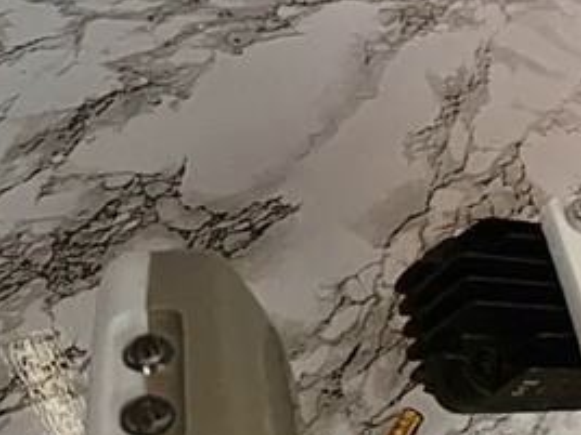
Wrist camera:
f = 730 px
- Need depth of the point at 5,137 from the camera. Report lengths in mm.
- 326 mm
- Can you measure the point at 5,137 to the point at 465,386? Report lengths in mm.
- 266 mm
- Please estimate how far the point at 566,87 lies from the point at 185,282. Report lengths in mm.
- 432 mm
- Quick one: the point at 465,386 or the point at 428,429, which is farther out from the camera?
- The point at 428,429
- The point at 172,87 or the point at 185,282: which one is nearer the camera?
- The point at 185,282
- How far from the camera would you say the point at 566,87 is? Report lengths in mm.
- 454 mm
